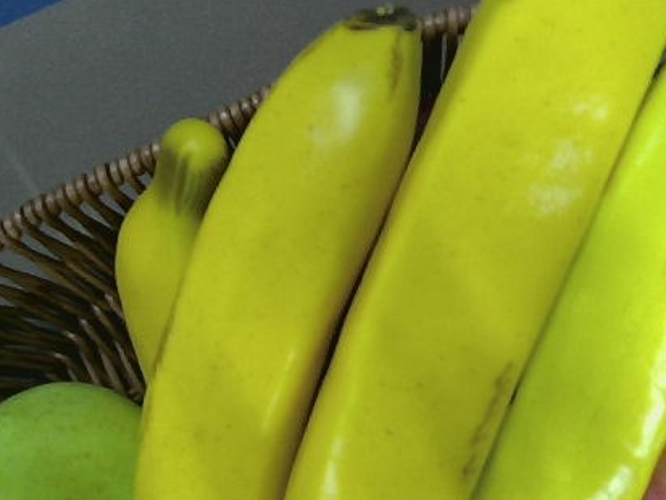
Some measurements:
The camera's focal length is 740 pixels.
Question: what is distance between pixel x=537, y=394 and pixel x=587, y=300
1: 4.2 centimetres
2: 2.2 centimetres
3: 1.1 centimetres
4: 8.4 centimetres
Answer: 2: 2.2 centimetres

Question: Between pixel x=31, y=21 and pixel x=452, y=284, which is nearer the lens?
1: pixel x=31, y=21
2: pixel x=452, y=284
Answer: 2: pixel x=452, y=284

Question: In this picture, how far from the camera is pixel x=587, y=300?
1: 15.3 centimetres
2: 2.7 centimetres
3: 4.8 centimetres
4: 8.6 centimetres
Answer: 1: 15.3 centimetres

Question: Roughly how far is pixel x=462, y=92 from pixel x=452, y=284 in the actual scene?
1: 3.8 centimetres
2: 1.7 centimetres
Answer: 1: 3.8 centimetres

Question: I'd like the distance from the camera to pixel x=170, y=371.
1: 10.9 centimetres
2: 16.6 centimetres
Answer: 2: 16.6 centimetres

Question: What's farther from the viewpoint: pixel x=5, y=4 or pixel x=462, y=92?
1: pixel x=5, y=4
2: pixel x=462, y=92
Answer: 1: pixel x=5, y=4

